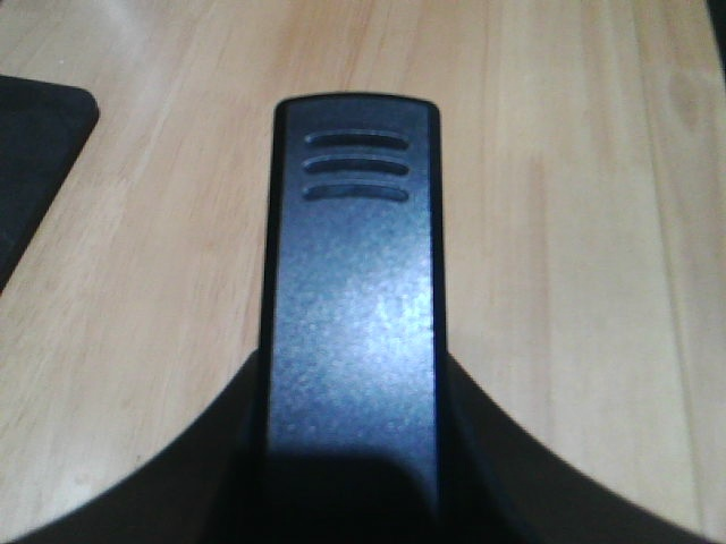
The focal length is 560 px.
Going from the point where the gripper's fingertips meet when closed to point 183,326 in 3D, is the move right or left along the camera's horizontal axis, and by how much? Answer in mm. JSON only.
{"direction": "left", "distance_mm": 61}

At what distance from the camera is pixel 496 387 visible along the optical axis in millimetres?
198

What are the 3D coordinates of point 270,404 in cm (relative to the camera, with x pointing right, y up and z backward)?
(-1.2, -2.4, -8.5)

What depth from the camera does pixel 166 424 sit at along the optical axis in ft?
0.624

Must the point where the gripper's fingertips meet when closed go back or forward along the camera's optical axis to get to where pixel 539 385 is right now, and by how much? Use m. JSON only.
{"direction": "forward", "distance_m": 0.078}

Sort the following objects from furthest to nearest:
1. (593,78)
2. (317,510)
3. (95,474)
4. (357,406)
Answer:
(593,78) > (95,474) > (357,406) > (317,510)

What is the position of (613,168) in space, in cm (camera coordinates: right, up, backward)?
(11.4, 3.3, -24.5)

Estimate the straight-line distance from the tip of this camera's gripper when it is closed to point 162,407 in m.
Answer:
0.100

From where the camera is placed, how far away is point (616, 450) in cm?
18.8

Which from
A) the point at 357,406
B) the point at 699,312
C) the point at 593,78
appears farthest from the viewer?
the point at 593,78

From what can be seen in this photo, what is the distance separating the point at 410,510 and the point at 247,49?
266 millimetres

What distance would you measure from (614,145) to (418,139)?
0.182 m

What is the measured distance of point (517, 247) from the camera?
22.5 centimetres

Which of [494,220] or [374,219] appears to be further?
[494,220]

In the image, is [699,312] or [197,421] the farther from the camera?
[699,312]

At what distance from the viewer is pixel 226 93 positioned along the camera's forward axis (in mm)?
269

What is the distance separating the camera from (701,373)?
200 mm

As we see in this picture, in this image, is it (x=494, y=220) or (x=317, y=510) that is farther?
(x=494, y=220)

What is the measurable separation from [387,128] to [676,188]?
0.616 ft

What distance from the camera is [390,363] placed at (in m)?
0.088

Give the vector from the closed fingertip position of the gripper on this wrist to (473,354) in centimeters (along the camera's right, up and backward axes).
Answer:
(4.5, -0.9, -8.3)

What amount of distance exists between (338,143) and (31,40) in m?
0.264

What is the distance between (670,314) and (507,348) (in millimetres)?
64

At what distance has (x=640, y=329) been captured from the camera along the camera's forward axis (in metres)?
0.208

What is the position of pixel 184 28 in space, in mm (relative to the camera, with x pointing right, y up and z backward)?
(-87, 114, -299)

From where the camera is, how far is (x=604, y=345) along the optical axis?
20.5 cm

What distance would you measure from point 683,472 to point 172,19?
12.04 inches
